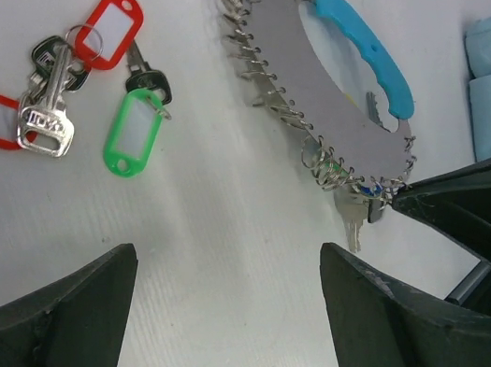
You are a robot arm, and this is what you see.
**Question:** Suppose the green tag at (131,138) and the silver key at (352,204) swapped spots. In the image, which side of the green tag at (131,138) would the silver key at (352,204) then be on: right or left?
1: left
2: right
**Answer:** 1

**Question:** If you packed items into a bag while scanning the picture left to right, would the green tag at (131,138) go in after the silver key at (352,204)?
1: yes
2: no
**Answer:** 2

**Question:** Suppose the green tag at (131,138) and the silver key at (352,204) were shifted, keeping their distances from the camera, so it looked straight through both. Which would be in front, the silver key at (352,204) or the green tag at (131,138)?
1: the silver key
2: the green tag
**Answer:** 2

